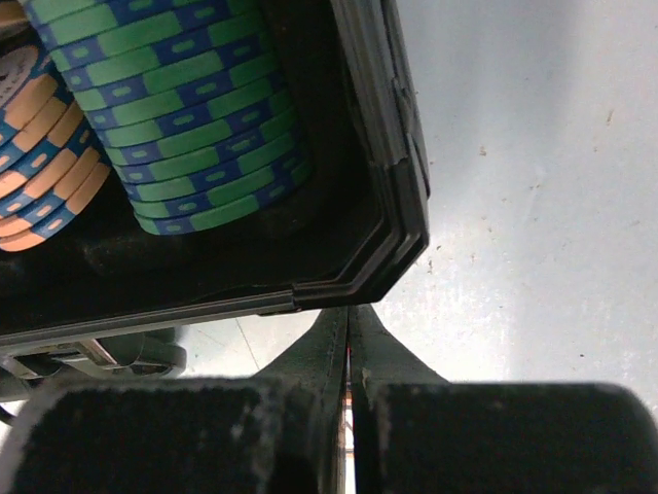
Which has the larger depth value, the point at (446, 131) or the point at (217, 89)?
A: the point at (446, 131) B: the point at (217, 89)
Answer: A
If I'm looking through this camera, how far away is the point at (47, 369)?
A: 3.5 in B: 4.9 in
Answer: B
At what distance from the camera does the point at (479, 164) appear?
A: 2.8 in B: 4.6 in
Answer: B
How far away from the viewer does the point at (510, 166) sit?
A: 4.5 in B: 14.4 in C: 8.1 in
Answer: A
